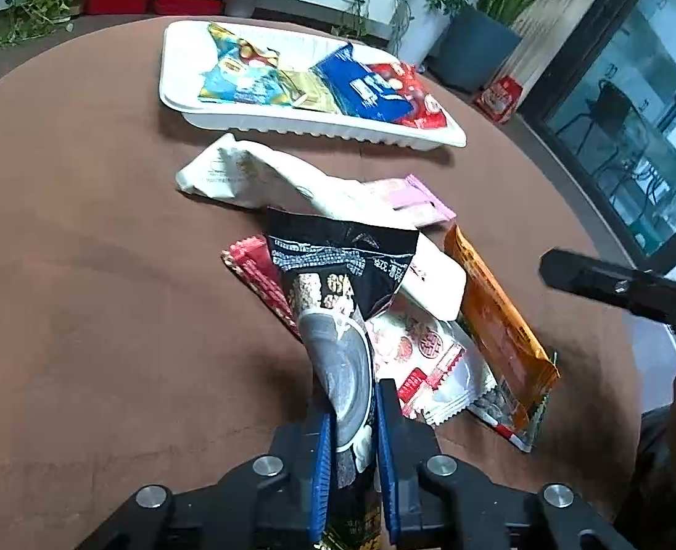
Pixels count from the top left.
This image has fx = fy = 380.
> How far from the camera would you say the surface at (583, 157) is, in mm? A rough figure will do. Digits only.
2464
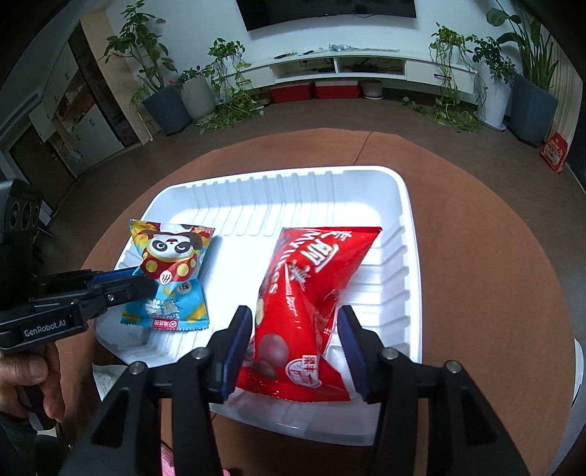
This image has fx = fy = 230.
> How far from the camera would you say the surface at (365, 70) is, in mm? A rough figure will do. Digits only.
1236
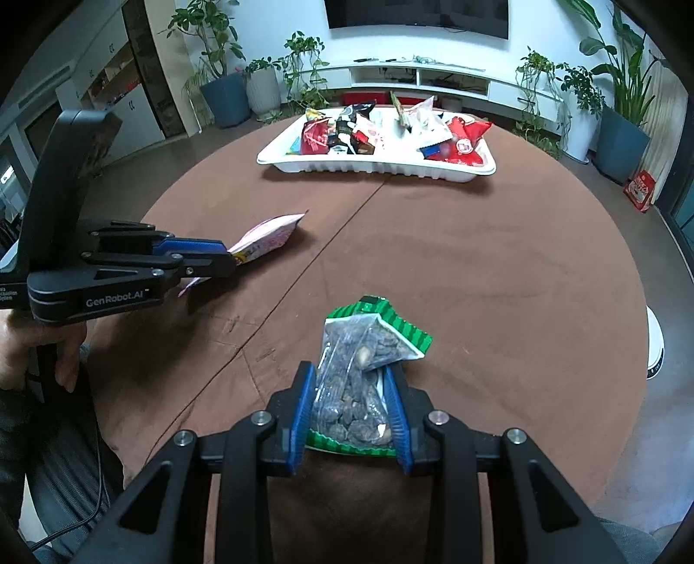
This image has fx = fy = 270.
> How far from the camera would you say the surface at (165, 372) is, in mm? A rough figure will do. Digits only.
162
